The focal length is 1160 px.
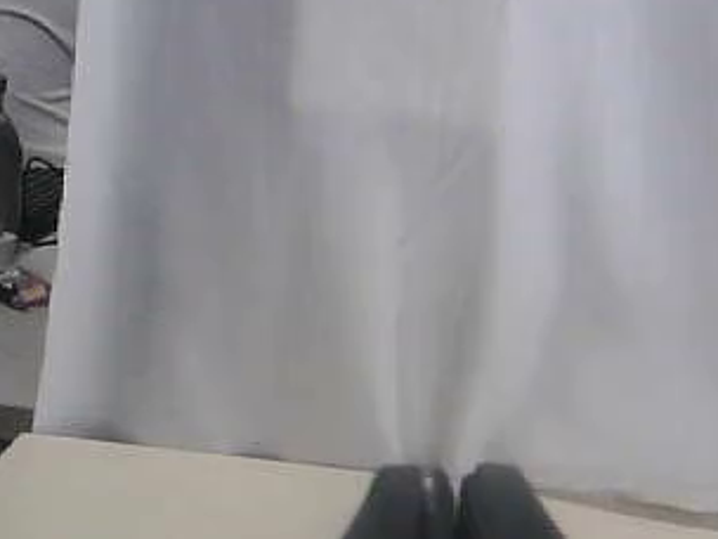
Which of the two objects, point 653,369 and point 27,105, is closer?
point 653,369

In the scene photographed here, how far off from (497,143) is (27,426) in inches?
14.36

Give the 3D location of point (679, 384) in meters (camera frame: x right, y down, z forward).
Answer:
(0.189, 0.068, 0.675)

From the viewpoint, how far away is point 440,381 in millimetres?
701

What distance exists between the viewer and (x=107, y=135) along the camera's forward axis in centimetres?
68.4

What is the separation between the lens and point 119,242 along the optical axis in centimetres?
70.0

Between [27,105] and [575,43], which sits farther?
[27,105]

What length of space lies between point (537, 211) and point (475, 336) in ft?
0.273

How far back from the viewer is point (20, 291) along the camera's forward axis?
3.226 ft

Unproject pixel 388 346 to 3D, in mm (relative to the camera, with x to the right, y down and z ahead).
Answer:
(18, 46, 697)

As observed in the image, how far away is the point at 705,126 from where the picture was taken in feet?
2.105

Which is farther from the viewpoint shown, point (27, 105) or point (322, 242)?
point (27, 105)

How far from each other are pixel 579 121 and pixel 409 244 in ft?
0.396

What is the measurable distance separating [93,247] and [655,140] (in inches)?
13.09

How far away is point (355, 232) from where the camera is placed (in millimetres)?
680

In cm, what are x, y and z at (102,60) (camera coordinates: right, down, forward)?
(-14.3, -11.7, 67.3)

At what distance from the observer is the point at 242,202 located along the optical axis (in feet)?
2.247

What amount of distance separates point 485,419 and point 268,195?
18.6 centimetres

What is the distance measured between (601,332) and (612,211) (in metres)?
0.072

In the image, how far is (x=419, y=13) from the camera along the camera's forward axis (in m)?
0.647

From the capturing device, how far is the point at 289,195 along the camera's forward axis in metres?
0.680
